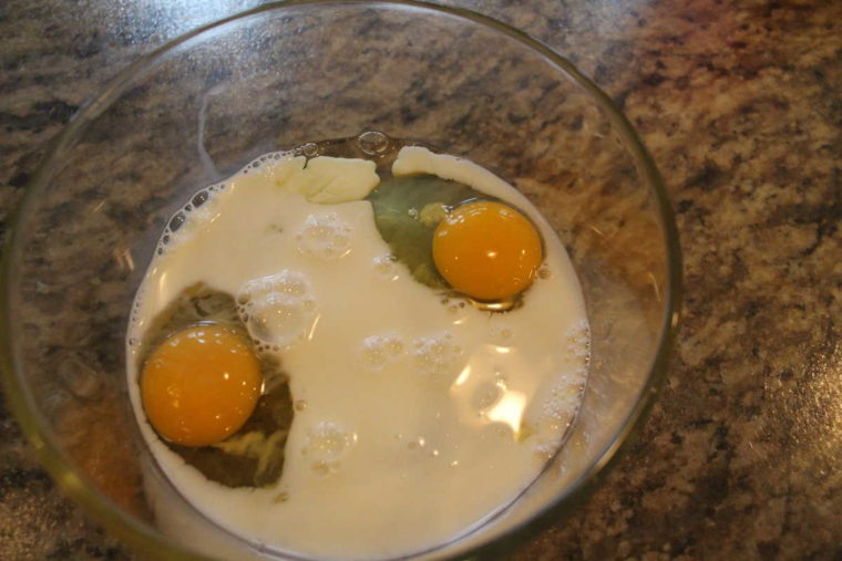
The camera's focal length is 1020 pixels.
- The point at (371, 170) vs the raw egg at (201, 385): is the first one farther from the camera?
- Yep
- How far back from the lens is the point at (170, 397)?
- Roughly 0.329 m.
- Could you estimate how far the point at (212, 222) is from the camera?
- It's roughly 0.372 m from the lens.
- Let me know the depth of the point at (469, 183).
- Estimated at 0.385 m.
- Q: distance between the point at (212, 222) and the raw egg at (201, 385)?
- About 0.069 m.
